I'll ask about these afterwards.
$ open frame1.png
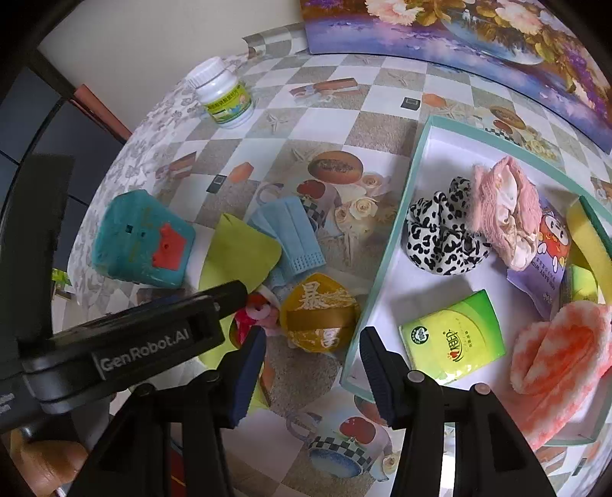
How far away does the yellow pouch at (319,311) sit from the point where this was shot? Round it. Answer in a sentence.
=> The camera is separated from the yellow pouch at (319,311) by 6 inches.
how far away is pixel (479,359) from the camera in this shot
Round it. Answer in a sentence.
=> Pixel (479,359) is at a depth of 4 inches.
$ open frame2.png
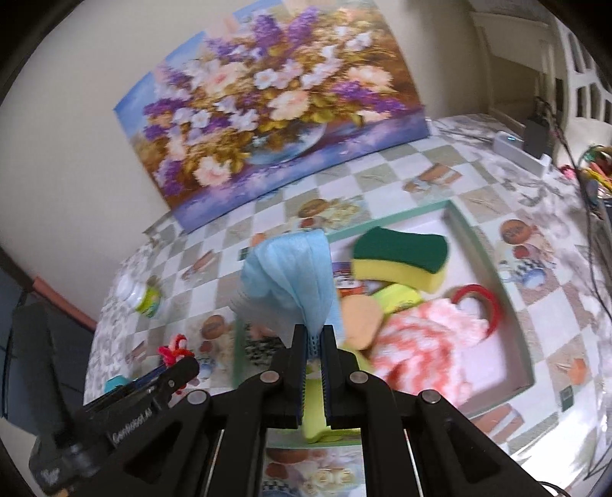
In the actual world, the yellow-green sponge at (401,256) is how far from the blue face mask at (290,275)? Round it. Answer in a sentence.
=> A straight line from the yellow-green sponge at (401,256) to the blue face mask at (290,275) would be 5 inches long.
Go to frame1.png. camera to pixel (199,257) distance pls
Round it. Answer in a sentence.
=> The z-distance from the camera to pixel (199,257) is 9 inches.
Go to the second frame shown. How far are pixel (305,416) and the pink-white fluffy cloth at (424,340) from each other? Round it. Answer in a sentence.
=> Between pixel (305,416) and the pink-white fluffy cloth at (424,340), the distance is 5 inches.
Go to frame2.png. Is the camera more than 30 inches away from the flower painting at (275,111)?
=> no
